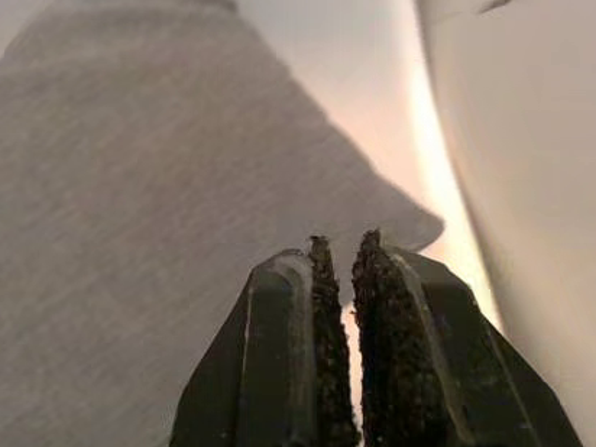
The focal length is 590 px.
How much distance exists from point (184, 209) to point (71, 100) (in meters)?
0.075

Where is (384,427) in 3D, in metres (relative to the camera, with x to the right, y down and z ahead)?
(0.012, 0.028, 0.080)

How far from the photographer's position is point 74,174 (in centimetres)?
25.7

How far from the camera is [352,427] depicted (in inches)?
2.64

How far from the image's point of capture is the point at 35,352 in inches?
9.03

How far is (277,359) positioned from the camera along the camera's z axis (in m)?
0.070

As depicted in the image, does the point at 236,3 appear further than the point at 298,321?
Yes

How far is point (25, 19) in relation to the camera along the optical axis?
0.360 metres

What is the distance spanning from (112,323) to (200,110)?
10.7 cm

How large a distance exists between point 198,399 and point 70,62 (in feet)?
0.826

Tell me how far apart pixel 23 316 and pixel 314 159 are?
153mm

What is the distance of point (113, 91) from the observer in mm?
274

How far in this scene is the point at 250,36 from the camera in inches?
12.92

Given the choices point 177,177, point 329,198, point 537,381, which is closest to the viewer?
point 537,381

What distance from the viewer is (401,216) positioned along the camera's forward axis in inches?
13.07

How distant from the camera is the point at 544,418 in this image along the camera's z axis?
0.065m

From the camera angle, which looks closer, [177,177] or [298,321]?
[298,321]

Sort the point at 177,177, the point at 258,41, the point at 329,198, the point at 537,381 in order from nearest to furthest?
the point at 537,381
the point at 177,177
the point at 329,198
the point at 258,41

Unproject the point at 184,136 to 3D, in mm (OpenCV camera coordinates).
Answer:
(-54, -40, 273)

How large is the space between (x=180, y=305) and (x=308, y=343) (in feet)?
0.638

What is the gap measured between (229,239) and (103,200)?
2.30 inches

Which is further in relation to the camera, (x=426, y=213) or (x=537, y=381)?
(x=426, y=213)

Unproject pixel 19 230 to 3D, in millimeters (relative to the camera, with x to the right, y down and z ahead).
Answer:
(-118, 3, 243)
